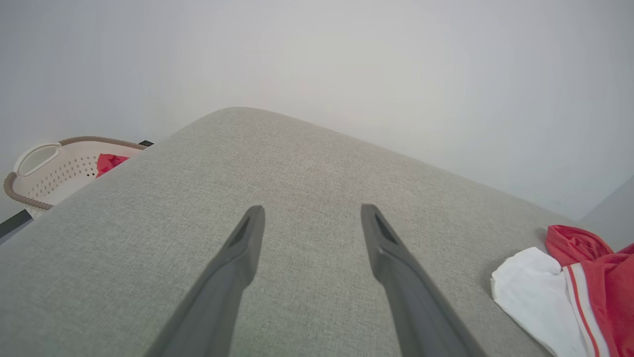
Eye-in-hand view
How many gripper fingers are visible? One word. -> Two
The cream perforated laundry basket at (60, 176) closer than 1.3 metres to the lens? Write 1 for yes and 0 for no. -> 1
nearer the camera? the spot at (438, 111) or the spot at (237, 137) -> The spot at (237, 137).
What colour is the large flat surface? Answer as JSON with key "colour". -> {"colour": "grey"}
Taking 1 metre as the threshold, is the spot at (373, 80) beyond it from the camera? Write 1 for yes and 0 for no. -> 0
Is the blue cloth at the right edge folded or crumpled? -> The cloth at the right edge is red and white, not blue, and it looks crumpled.
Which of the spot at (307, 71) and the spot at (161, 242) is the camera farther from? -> The spot at (307, 71).
